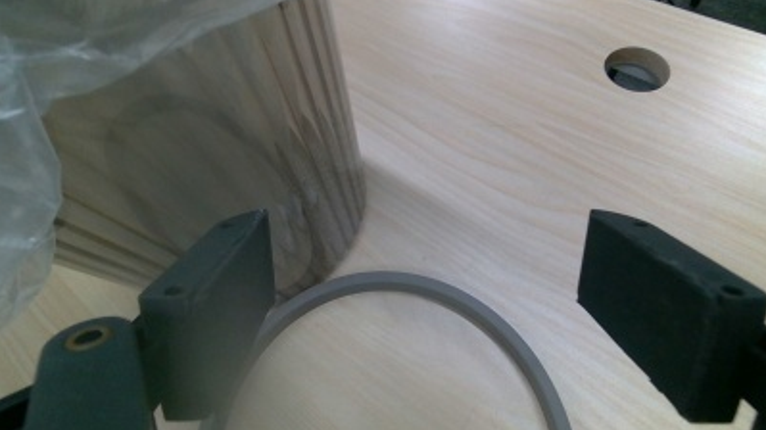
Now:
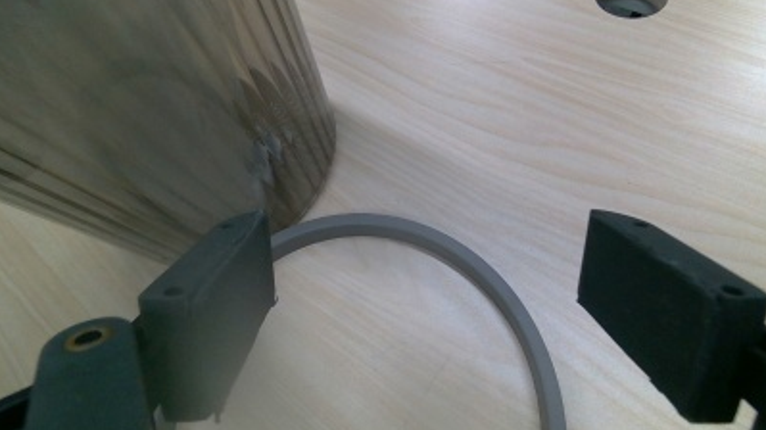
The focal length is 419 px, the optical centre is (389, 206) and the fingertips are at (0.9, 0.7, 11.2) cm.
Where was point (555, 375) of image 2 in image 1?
out of view
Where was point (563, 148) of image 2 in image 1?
[576, 215]
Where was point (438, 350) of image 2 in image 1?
[464, 403]
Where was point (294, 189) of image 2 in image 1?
[328, 241]
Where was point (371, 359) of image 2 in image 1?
[401, 410]
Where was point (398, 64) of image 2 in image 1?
[424, 122]
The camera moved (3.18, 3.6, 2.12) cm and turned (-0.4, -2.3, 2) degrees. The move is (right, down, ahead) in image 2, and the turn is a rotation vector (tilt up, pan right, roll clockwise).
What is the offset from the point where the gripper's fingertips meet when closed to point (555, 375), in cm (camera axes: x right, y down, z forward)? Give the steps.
Match in image 1: out of view, so can't triangulate
Depth by eye ≈ 20.3 cm
Right of the camera = (x - centre x) * depth / focal length = (555 - 389) * 20.3 / 419 = 8.0 cm
Down from the camera = (y - centre y) * depth / focal length = (375 - 206) * 20.3 / 419 = 8.2 cm
From the fingertips = (right, down, depth) - fingertips = (8.0, 8.2, 20.3) - (0.9, 0.7, 11.2) = (7.1, 7.5, 9.1) cm
If I closed now, would that point be between the fingertips? no
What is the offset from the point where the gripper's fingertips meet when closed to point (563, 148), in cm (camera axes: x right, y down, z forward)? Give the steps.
Match in image 1: (576, 215)
Lens distortion: small
With the camera's turn undone = (576, 215) rotated by (0.4, 2.3, -2) degrees = (597, 205)
Shift in y = 205 - 148 = 57 px
Pixels from centre = 205 - 206 = -1 px
Depth = (focal length * move down - pixels from centre * move ahead) / shift = (419 * 3.6 - (-1) * 2.12) / 57 = (1508.4 - (-2.12)) / 57 = 1510.52 / 57 = 26.5 cm
Right of the camera = (x - centre x) * depth / focal length = (563 - 389) * 26.5 / 419 = 11.0 cm
Down from the camera = (y - centre y) * depth / focal length = (148 - 206) * 26.5 / 419 = -3.7 cm
From the fingertips = (right, down, depth) - fingertips = (11.0, -3.7, 26.5) - (0.9, 0.7, 11.2) = (10.1, -4.4, 15.3) cm
If I closed now, would that point be between the fingertips? no
